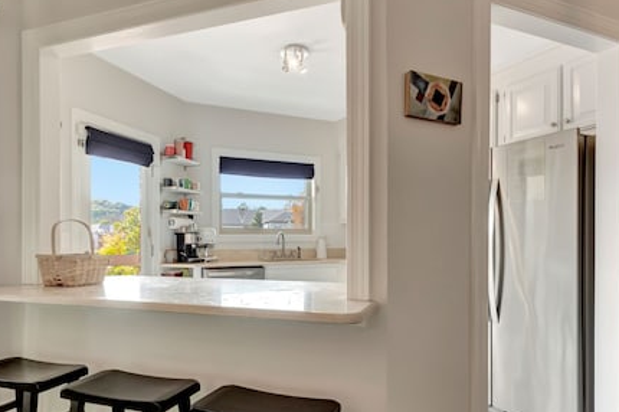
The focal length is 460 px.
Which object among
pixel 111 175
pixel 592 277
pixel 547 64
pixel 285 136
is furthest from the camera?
pixel 285 136

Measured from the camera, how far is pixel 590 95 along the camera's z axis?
9.23ft

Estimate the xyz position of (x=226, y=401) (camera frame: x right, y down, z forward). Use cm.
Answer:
(-27, 63, 141)

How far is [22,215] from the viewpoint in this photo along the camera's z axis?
2.21 m

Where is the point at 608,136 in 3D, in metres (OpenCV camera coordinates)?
(1.48, -0.34, 2.30)

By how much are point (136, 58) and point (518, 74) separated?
9.42ft

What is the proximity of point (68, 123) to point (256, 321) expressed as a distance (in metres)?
2.36

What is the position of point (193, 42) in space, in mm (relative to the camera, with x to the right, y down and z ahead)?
(-833, -1162, 3358)

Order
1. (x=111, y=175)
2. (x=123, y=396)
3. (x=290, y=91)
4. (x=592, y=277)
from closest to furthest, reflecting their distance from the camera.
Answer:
1. (x=123, y=396)
2. (x=592, y=277)
3. (x=111, y=175)
4. (x=290, y=91)

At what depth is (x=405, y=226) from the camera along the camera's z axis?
1.65 meters

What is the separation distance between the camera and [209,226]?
16.3ft

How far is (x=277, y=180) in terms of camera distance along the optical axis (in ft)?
17.8

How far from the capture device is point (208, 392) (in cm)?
175

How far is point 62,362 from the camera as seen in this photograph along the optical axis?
2011 mm

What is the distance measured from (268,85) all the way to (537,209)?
2.65 metres

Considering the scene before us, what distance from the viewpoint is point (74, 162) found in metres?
3.28

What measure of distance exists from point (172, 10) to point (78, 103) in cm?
174

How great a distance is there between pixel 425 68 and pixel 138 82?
3126mm

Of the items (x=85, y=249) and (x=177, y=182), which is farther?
(x=177, y=182)

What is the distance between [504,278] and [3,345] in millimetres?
2772

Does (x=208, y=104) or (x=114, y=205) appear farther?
(x=208, y=104)

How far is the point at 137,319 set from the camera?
1889 millimetres

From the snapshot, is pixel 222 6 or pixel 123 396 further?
pixel 222 6
